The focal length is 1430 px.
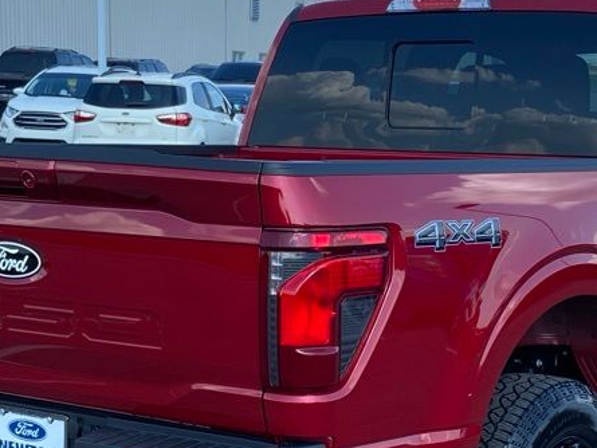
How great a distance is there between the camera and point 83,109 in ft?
69.4

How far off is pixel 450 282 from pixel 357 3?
7.19 ft

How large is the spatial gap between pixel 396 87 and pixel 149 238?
2.05m

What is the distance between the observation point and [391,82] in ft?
18.0

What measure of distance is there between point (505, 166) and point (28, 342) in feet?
4.63

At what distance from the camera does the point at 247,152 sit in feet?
19.0

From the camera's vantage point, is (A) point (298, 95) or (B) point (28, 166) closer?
(B) point (28, 166)

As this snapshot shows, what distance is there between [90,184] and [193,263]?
1.24 feet

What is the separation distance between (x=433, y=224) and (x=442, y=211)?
0.06 m

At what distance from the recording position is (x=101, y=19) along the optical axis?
31558mm

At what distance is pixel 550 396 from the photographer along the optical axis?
419cm

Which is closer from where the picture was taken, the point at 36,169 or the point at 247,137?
the point at 36,169

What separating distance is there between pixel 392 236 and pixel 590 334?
1.30 m

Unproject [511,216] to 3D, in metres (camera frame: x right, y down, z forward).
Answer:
(0.60, -0.02, 4.02)

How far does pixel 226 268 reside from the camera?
353 centimetres

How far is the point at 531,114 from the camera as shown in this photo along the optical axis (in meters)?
5.13

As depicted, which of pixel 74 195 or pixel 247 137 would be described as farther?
pixel 247 137

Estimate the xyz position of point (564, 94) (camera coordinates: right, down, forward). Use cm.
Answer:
(95, -46, 510)

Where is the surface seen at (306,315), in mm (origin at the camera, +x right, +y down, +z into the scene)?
(20, 223, 3480)

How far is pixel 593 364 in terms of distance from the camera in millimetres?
4680

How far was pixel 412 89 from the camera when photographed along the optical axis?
17.9 feet
